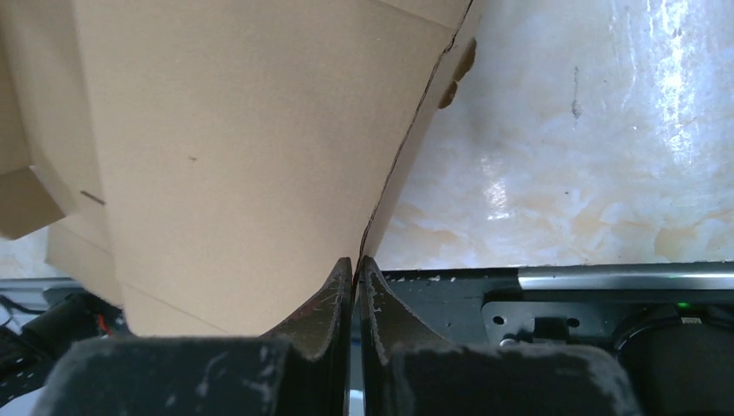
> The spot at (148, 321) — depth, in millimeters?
324 mm
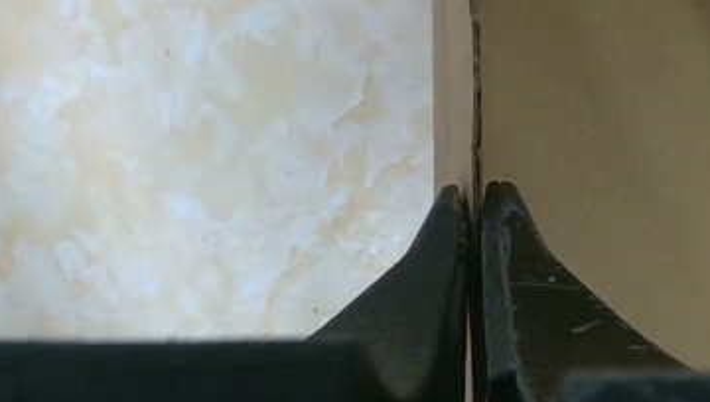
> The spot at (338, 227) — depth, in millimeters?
357 mm
